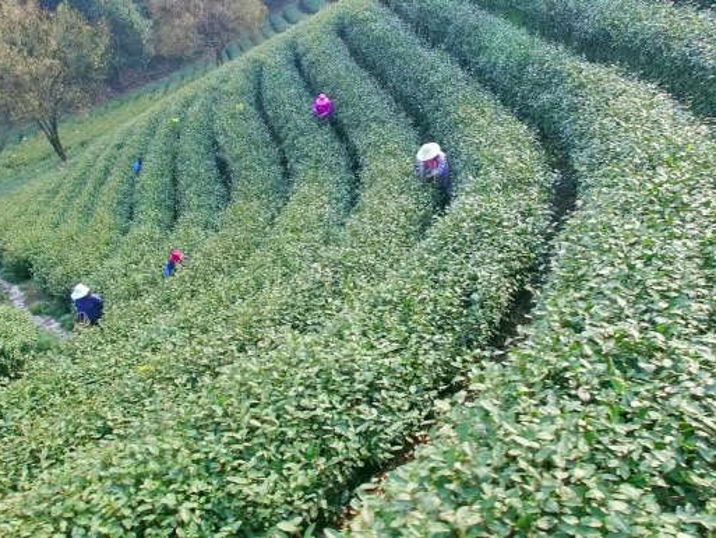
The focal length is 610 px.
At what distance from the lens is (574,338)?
5091 mm

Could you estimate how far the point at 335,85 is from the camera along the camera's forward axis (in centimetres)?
2265

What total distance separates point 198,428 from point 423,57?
59.3 feet

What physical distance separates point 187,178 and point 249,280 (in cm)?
1242

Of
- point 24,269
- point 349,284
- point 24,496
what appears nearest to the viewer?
point 24,496

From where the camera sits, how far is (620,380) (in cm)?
431

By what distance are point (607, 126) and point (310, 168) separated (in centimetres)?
938

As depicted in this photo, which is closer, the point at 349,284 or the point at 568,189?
the point at 349,284

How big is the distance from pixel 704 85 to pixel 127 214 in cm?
1889

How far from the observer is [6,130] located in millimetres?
50709

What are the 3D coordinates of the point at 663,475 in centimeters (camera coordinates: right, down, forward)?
(191, 129, 383)

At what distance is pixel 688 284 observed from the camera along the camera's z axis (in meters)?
5.65

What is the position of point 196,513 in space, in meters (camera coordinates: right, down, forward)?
(-1.26, 1.89, 4.68)

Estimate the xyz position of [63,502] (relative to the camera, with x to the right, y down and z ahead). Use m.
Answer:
(-2.49, 1.97, 5.09)

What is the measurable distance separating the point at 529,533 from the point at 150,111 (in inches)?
1374

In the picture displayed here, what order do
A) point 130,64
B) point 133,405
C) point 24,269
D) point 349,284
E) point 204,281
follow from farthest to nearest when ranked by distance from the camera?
1. point 130,64
2. point 24,269
3. point 204,281
4. point 349,284
5. point 133,405

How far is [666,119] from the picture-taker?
33.8 feet

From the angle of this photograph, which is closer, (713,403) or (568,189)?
(713,403)

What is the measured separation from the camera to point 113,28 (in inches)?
2212

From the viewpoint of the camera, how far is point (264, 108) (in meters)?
25.8

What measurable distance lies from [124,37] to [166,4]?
10.1 metres

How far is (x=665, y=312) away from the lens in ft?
17.2

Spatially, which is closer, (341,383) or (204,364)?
(341,383)
